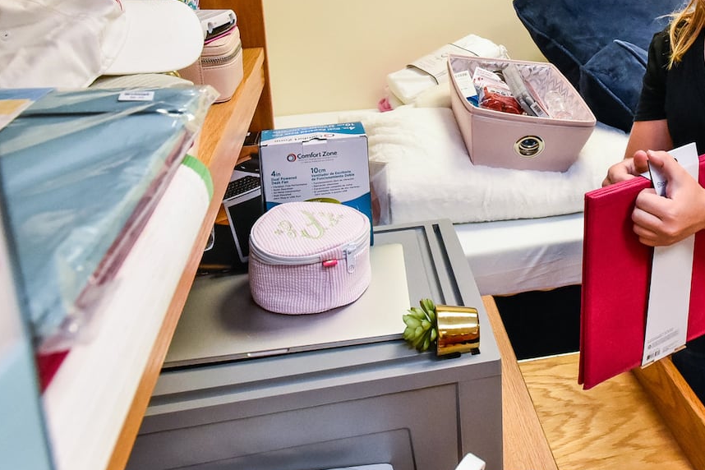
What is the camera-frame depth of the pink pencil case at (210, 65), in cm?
92.2
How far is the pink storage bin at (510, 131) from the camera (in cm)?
169.0
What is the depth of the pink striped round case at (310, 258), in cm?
100.9
